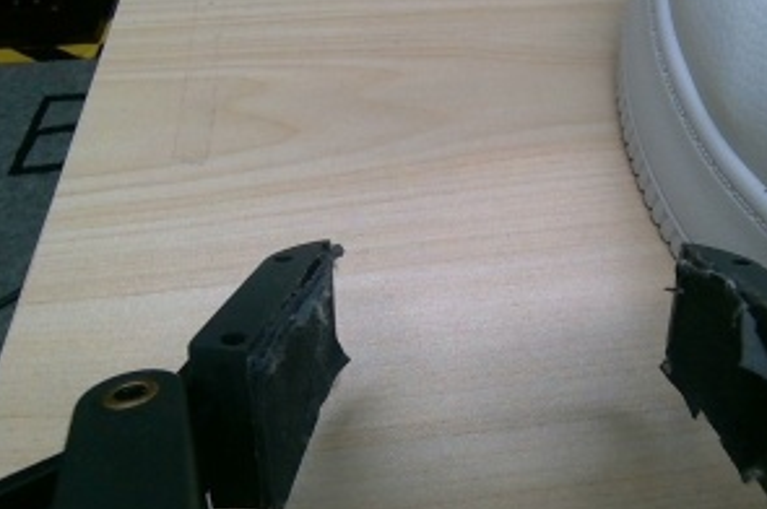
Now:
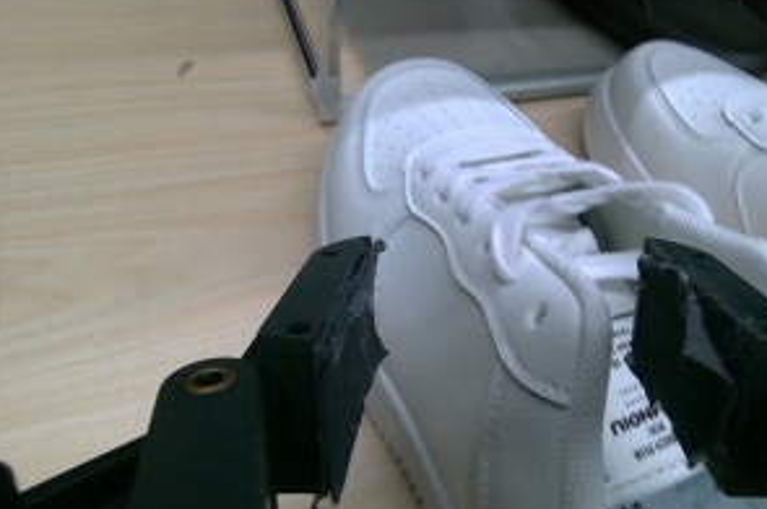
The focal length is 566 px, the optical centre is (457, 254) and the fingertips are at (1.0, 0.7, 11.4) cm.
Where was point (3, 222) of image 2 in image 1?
[220, 38]
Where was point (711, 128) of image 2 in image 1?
out of view
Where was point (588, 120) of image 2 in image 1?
out of view
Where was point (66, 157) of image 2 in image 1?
out of view
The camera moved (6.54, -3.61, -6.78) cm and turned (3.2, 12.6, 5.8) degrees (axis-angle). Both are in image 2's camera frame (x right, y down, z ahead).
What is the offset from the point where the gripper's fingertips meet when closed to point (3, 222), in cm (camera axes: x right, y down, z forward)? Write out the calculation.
Match in image 1: (220, 38)
Lens distortion: small
Corrected for the turn = (220, 38) rotated by (-3.2, -12.6, -5.8) degrees = (40, 82)
Disparity in y = 82 − 222 = -140 px
Pixels from centre = 82 − 254 = -172 px
Depth = (focal length × move down − pixels from centre × move ahead) ÷ disparity = (566 × (-3.61) − (-172) × (-6.78)) ÷ (-140) = (-2043.26 − 1166.16) ÷ (-140) = -3209.42 ÷ (-140) = 22.9 cm
Right of the camera ≈ -18.6 cm
Down from the camera ≈ -1.3 cm
From the fingertips = (right, down, depth) − fingertips = (-18.6, -1.3, 22.9) − (1.0, 0.7, 11.4) = (-19.6, -2.0, 11.5) cm
Is that point where the fingertips would close? no
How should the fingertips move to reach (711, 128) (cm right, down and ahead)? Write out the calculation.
Match in image 1: out of view, so can't triangulate
Depth ≈ 24.2 cm
Right of the camera = (x − centre x) × depth ÷ focal length = (711 − 457) × 24.2 ÷ 566 = 10.9 cm
Down from the camera = (y − centre y) × depth ÷ focal length = (128 − 254) × 24.2 ÷ 566 = -5.4 cm
From the fingertips = (right, down, depth) − fingertips = (10.9, -5.4, 24.2) − (1.0, 0.7, 11.4) = (9.9, -6.1, 12.8) cm
Is that point where the fingertips would close? no
